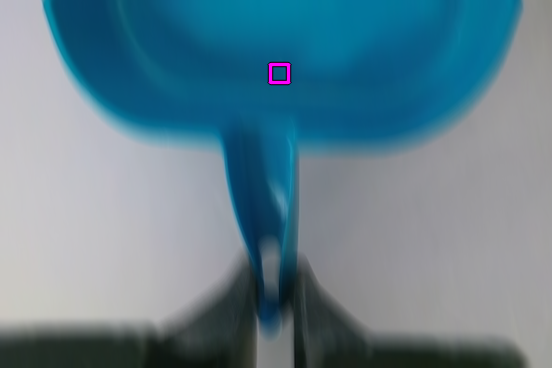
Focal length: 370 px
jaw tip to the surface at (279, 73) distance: 7.4 cm.
